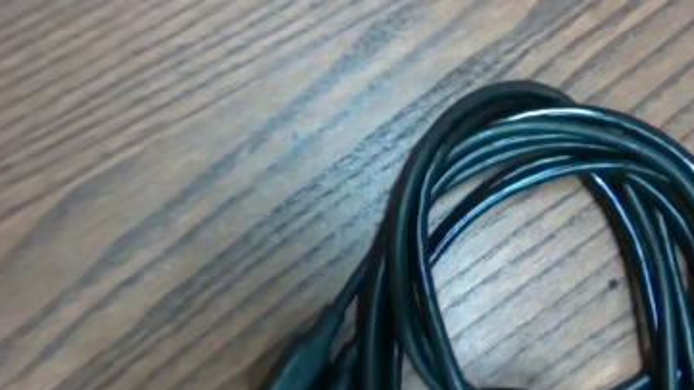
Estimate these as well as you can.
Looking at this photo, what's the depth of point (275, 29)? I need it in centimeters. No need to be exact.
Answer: 19cm.
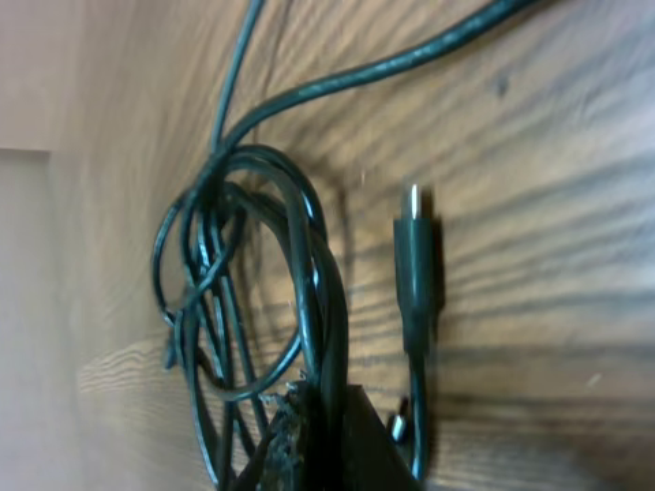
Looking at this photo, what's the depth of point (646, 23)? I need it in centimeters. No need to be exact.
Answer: 7cm.
